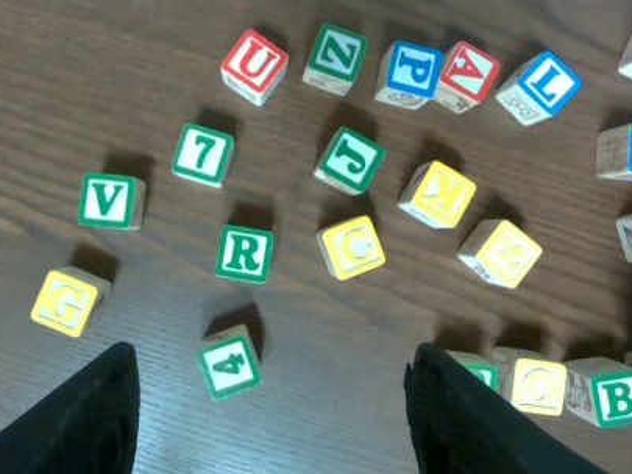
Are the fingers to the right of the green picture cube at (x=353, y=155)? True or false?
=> False.
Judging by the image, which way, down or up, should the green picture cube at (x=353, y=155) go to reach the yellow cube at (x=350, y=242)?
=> Down.
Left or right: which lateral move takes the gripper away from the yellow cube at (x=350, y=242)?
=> Left.
